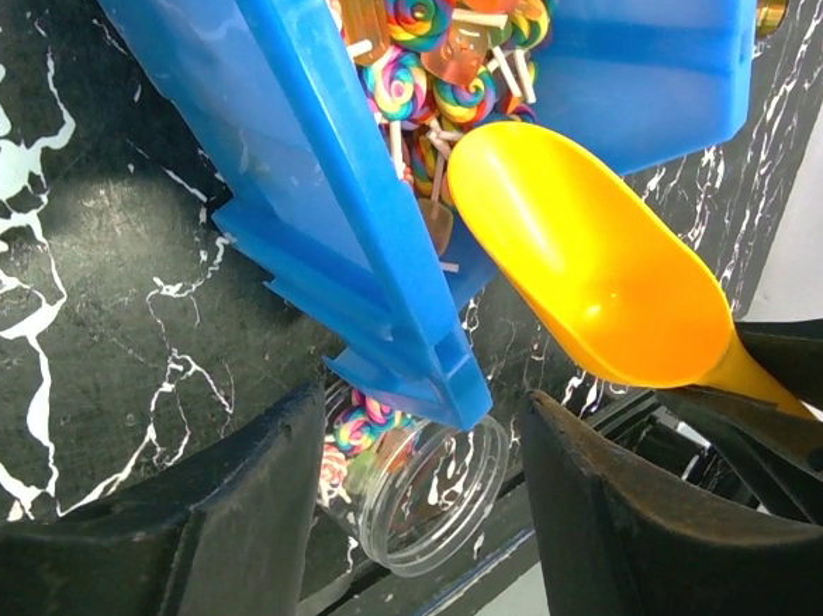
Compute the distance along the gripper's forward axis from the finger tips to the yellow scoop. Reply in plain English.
3.2 inches.
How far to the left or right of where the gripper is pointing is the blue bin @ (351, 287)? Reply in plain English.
Approximately 0.7 inches to the left.
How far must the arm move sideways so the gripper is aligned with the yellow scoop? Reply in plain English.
Estimate: 3.1 inches to the right.
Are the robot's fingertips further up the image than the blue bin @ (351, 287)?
No.
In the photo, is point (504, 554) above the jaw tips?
No.
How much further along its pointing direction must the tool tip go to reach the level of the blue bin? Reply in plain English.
1.0 inches more.
